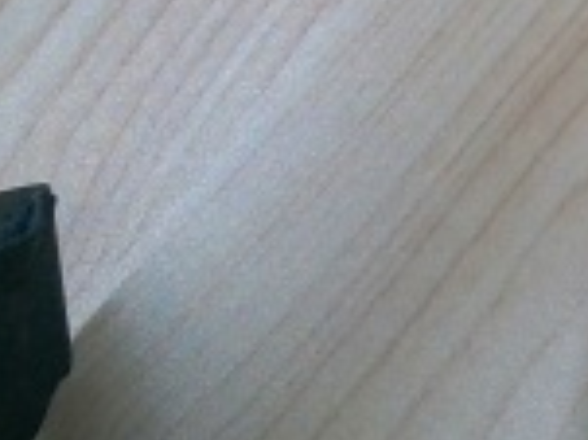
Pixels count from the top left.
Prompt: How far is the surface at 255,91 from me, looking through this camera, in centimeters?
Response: About 12.1 cm from the camera.

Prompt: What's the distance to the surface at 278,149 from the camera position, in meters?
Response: The surface at 278,149 sits about 0.117 m away.

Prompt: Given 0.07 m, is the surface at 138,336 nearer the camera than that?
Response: No

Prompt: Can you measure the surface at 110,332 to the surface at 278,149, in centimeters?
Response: About 3.3 cm, straight-line.

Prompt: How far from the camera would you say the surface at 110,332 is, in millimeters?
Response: Roughly 106 mm.

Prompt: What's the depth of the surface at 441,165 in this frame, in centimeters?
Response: It's roughly 11.5 cm from the lens.

